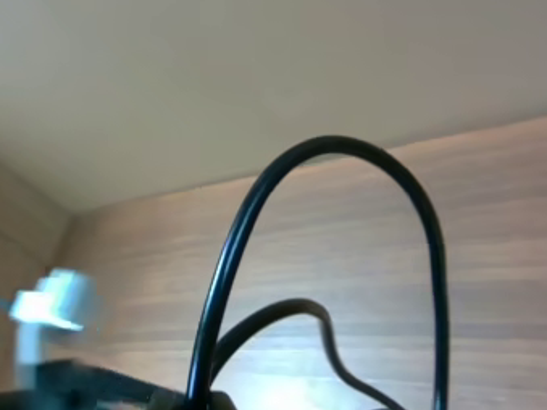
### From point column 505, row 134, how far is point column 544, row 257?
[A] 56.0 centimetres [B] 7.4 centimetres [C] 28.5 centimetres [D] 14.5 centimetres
[D]

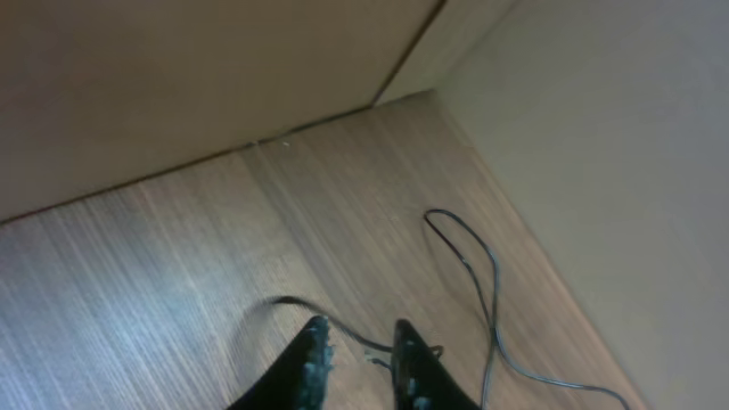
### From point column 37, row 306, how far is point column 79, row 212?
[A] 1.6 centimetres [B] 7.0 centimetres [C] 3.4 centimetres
[B]

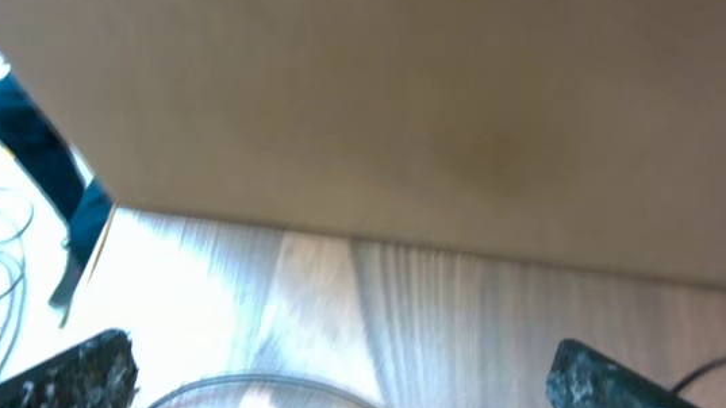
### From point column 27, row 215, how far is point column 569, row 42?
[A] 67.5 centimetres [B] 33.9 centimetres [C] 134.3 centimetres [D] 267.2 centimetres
[C]

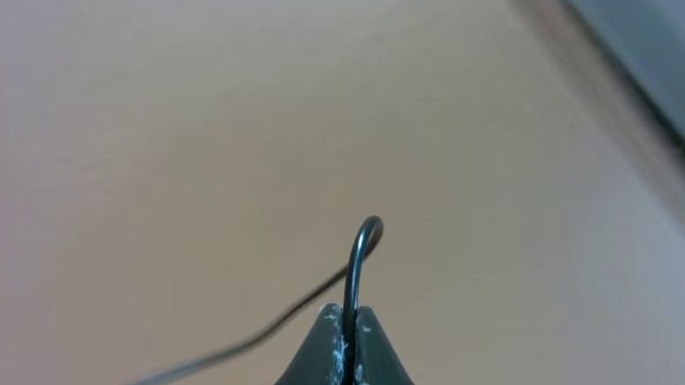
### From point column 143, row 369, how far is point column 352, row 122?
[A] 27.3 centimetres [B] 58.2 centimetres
[A]

